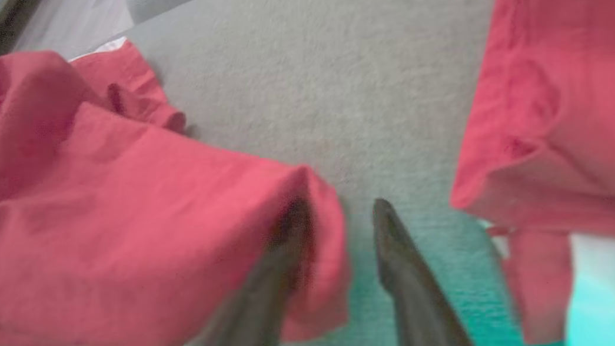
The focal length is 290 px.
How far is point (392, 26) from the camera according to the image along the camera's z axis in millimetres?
150

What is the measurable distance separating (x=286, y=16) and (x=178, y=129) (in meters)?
0.101

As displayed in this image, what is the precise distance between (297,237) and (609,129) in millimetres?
87

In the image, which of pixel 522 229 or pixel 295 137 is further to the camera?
pixel 295 137

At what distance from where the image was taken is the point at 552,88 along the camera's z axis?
0.268ft

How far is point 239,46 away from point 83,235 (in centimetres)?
14.4

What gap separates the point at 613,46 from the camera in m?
0.077

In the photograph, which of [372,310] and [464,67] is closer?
[372,310]

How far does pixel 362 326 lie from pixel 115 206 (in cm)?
10.5

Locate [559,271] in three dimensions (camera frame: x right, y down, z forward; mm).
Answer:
(67, 26, 68)

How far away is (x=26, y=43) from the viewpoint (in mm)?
1779

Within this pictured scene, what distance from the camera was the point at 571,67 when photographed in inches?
3.24

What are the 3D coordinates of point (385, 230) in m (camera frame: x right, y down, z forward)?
(0.025, 0.018, 0.089)

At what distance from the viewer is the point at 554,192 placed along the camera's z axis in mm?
68

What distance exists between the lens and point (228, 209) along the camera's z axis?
3.89 inches

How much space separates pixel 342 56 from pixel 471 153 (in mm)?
89

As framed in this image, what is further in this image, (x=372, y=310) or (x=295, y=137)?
(x=295, y=137)

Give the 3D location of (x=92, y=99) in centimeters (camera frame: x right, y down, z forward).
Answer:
(-11.4, -3.9, 16.4)

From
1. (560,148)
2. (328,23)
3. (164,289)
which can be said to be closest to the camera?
(560,148)

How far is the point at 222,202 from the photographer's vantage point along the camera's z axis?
103mm

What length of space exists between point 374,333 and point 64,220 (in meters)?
0.126

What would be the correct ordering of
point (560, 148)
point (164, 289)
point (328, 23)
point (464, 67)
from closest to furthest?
point (560, 148)
point (164, 289)
point (464, 67)
point (328, 23)

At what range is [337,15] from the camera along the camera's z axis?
0.174 meters
